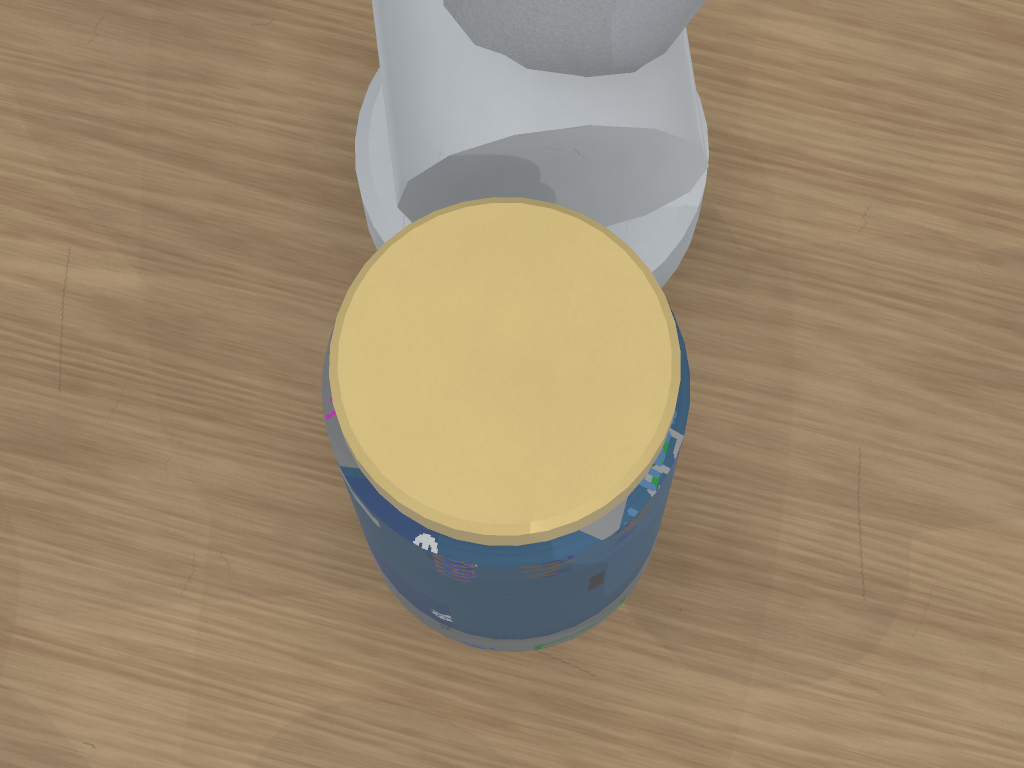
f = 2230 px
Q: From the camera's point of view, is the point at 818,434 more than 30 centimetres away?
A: Yes
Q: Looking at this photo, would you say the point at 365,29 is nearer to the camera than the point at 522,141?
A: No
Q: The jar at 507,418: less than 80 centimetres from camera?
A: Yes
